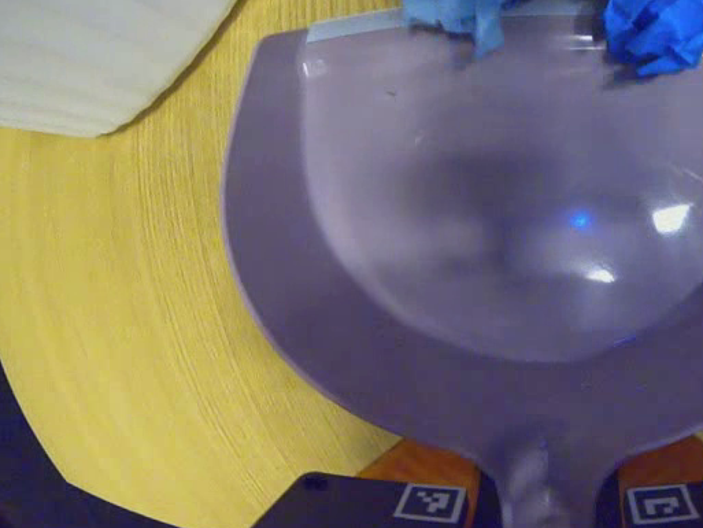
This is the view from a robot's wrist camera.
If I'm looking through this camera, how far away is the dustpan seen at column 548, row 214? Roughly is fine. Roughly 13 cm.
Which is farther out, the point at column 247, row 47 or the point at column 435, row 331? The point at column 247, row 47.
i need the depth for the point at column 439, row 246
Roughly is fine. Roughly 15 cm.
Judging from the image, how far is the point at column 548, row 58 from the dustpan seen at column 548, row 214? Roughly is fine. Roughly 6 cm.
